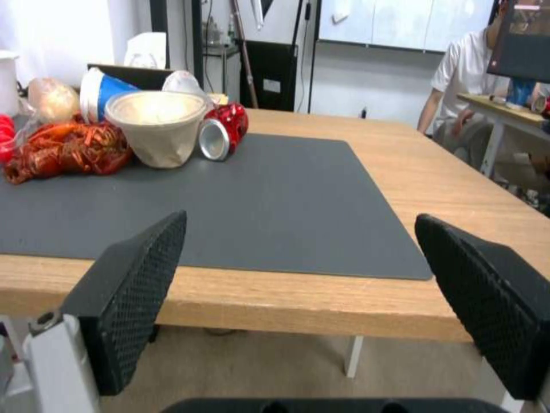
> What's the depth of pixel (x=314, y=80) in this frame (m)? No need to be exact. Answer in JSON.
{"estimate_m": 2.79}
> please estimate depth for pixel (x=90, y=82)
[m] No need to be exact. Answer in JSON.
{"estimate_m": 0.50}
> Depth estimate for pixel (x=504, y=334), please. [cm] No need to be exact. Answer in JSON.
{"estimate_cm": 8}
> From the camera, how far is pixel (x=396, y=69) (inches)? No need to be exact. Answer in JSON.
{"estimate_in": 110}
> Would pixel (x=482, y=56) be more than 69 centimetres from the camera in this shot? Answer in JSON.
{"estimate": true}
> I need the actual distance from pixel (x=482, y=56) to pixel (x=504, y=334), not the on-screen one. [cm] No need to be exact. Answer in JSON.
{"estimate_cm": 196}
